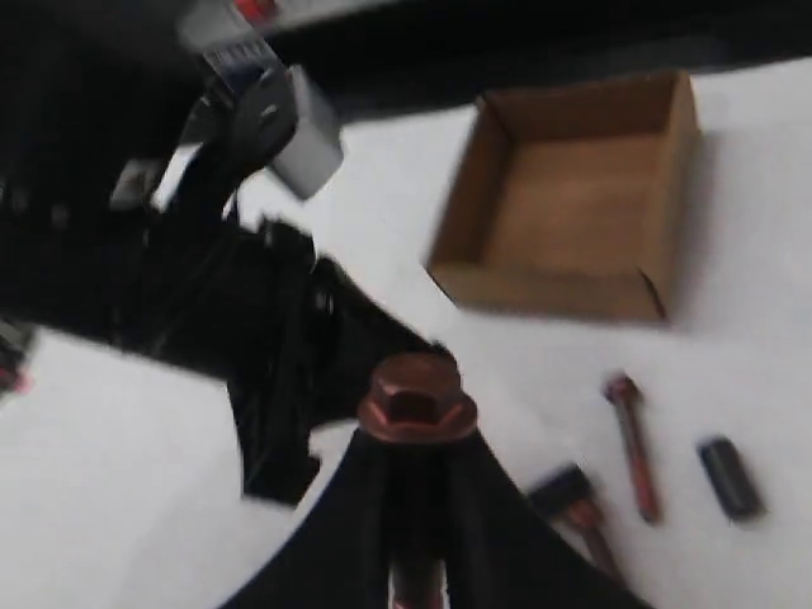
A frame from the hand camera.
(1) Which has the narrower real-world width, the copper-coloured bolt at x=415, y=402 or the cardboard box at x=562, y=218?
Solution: The copper-coloured bolt.
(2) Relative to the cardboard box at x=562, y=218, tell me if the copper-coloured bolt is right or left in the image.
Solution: Left.
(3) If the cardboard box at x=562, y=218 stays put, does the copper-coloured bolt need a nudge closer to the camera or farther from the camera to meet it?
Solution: Farther.
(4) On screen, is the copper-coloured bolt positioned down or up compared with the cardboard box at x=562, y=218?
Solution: Down.
